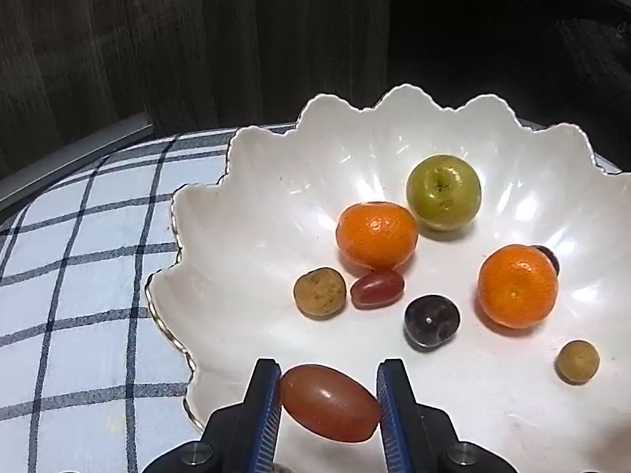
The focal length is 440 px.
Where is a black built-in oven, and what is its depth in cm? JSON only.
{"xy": [582, 18], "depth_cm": 39.1}
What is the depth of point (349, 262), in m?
0.265
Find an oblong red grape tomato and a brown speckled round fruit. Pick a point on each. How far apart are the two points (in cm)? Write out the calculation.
Oblong red grape tomato: at (329, 412), depth ≈ 11.0 cm
Brown speckled round fruit: at (318, 292), depth ≈ 22.7 cm
Difference in the image plane ≈ 2.4 cm
Depth difference = 22.7 - 11.0 = 11.7 cm
Distance = √(difference in the image plane² + depth difference²) = √(2.4² + 11.7²) = 11.9 cm
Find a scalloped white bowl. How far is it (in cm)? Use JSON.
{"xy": [262, 174], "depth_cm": 26.0}
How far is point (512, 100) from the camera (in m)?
0.547
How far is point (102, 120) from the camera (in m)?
0.491
